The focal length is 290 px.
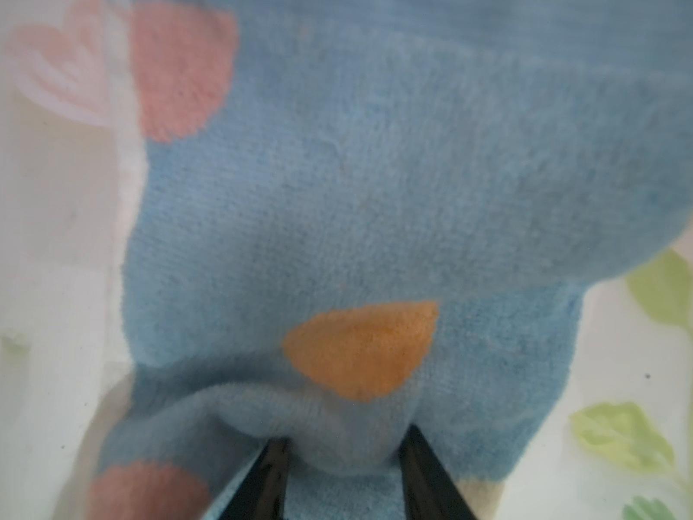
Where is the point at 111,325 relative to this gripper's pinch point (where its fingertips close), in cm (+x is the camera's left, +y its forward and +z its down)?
(7.7, 0.0, -3.5)

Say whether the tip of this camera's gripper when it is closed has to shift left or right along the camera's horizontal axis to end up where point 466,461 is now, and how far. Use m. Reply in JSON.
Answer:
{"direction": "right", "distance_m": 0.039}

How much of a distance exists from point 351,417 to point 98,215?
0.099 metres

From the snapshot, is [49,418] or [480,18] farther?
[49,418]

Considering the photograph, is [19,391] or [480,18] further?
[19,391]

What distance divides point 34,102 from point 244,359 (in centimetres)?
9.6

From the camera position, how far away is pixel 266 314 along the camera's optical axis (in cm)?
8.6

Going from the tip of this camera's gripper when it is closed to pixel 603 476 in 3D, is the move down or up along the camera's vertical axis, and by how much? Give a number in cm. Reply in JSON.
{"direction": "down", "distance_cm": 2.0}

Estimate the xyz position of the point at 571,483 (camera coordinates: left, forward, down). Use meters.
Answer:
(-0.083, 0.104, 0.077)

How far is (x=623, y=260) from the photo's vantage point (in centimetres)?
9.1

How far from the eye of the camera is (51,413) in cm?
9.8

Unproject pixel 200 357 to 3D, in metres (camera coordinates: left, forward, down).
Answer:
(0.045, 0.089, 0.028)

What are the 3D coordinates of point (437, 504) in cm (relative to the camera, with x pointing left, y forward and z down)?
(-2.0, 6.2, 5.0)

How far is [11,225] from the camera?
9.2 centimetres

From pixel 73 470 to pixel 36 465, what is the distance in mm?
14

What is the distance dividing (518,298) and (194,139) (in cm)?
10.4

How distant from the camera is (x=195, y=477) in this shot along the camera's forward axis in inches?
3.52

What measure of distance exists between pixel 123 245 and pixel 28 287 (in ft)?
0.122

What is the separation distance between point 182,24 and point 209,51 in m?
0.010

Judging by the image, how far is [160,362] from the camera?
0.090m

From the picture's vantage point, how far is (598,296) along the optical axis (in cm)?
9.5

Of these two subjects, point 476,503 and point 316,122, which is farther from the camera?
point 476,503

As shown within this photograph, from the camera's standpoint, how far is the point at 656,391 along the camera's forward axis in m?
0.101

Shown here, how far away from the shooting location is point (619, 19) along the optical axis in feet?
0.248

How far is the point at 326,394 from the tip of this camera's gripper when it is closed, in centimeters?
1.7
